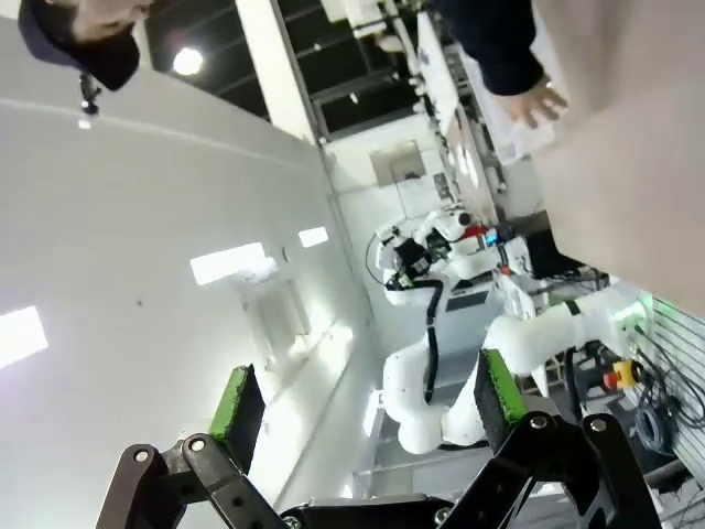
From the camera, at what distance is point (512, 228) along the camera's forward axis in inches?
89.14

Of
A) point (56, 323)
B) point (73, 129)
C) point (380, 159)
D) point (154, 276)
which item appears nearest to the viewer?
point (56, 323)

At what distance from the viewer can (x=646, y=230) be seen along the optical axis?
494mm

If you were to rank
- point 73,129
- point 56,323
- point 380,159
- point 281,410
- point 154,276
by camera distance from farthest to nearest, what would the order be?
point 380,159 > point 281,410 > point 154,276 > point 73,129 > point 56,323

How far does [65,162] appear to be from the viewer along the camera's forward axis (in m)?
1.653

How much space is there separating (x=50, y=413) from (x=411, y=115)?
5662 millimetres

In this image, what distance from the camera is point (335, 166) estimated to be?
5.925 meters

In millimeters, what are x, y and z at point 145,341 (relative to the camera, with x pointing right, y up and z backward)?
(-1131, -376, -1969)

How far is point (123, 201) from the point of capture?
2.048 m

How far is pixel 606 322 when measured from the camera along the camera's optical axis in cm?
81.4

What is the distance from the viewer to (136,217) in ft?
6.964

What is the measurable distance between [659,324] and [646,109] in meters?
0.567

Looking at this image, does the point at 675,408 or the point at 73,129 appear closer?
the point at 675,408

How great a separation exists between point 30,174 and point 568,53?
210.8cm

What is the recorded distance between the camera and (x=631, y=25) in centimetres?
33.6

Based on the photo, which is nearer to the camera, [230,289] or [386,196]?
[230,289]

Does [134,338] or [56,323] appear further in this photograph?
[134,338]

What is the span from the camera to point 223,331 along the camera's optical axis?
2.661m

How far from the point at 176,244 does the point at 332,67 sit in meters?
4.211

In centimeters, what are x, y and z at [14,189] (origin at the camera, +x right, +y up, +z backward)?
(-155.0, 38.1, -133.1)

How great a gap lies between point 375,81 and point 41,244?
504.4 centimetres

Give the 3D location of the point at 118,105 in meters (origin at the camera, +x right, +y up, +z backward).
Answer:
(-1.513, 1.077, -2.115)

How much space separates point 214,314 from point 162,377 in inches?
27.12
